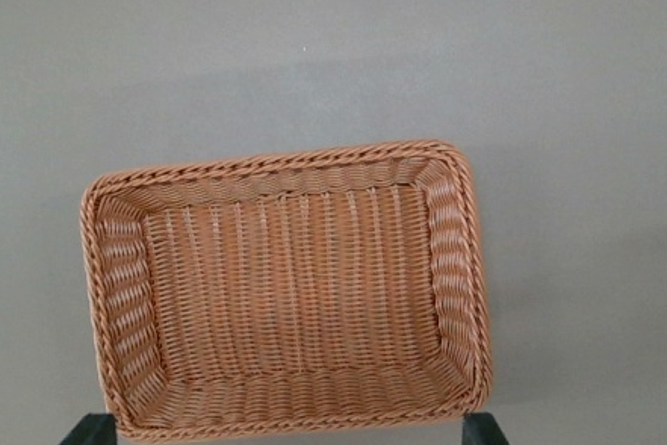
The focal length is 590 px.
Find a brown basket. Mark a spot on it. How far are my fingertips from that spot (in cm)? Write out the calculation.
Where the fingertips would meet: at (291, 426), depth: about 16.4 cm
Brown basket: at (291, 292), depth: about 55.2 cm
Ahead = object depth - fingertip depth = 55.2 - 16.4 = 38.8 cm
Right of the fingertips: about -2.5 cm
Down from the fingertips: about 2.0 cm
Distance = sqrt(ahead^2 + right^2 + down^2) = sqrt(38.8^2 + (-2.5)^2 + 2.0^2) = 38.9 cm
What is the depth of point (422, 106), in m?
0.547
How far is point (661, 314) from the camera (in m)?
0.550
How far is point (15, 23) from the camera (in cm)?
55.4
